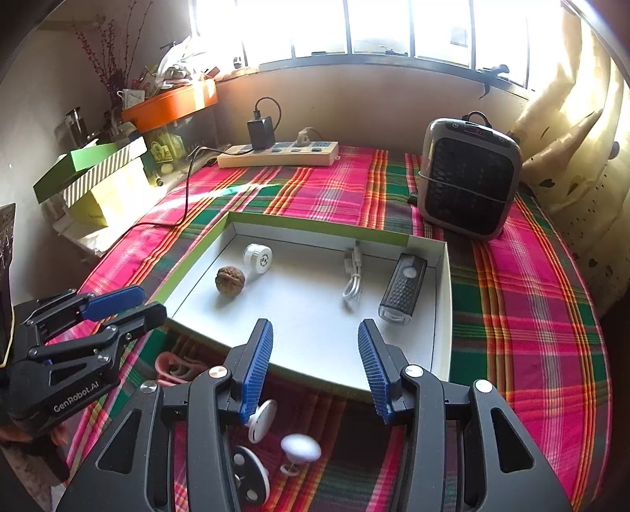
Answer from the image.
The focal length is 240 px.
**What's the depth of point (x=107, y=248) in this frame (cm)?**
33.6

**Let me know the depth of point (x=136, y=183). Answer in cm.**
41.9

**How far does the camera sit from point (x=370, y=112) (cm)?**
45.8

